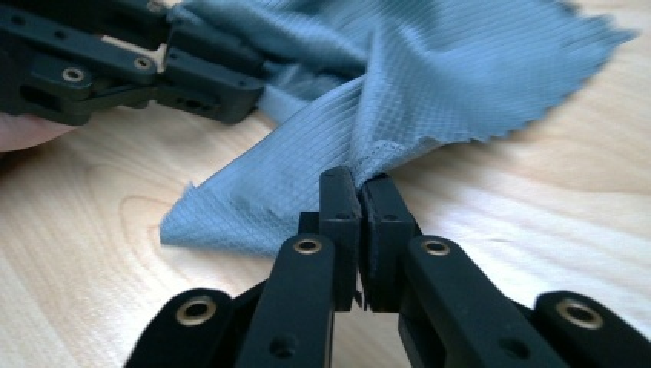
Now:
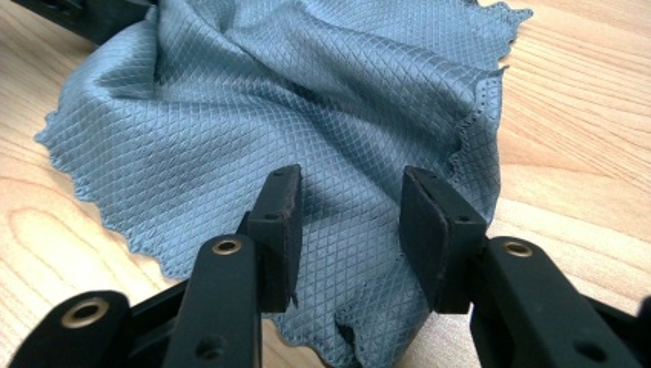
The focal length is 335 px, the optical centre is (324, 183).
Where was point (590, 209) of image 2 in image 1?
out of view
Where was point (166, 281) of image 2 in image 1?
hidden
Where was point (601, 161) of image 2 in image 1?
out of view
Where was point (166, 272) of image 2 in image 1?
hidden
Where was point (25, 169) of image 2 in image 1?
[156, 189]
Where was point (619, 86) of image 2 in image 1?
out of view
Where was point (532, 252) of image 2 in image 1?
on the gripper
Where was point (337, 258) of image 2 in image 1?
hidden
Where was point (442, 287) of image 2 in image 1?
on the gripper
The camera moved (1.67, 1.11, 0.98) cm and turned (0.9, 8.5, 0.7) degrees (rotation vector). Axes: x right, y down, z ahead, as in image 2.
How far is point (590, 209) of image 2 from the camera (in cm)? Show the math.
Same point in image 1: out of view, so can't triangulate
Depth: about 11.5 cm
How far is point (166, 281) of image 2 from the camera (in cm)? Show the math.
Same point in image 1: hidden, so can't triangulate
Depth: about 9.2 cm
